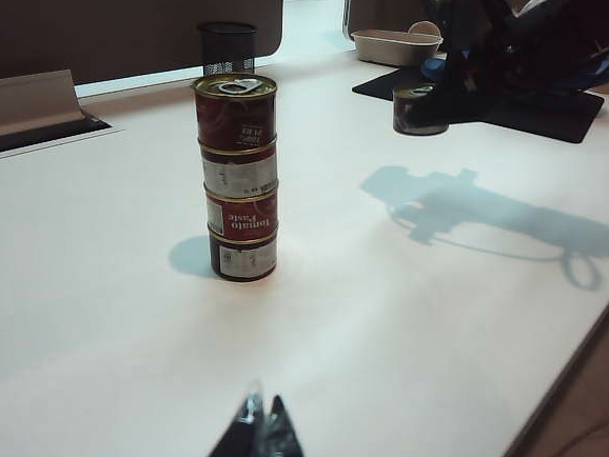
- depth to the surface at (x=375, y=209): 0.474 metres
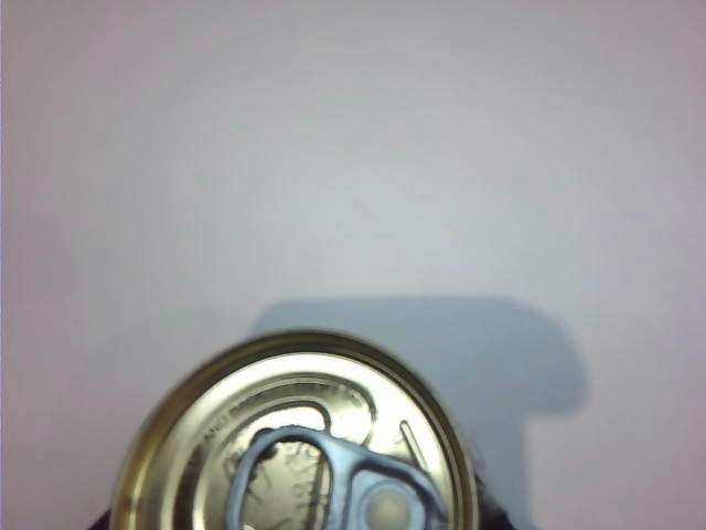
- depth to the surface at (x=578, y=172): 0.138 metres
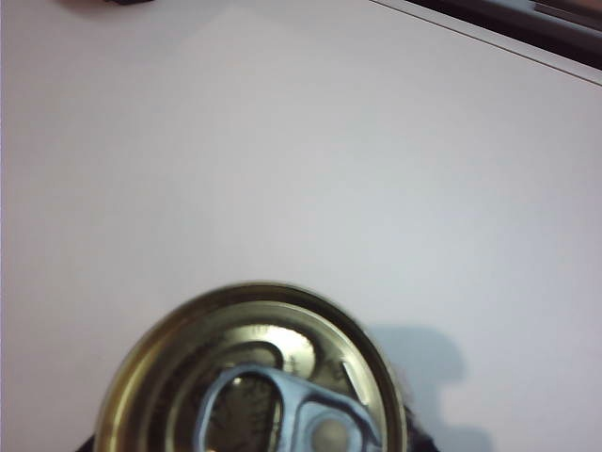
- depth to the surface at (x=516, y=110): 0.325 metres
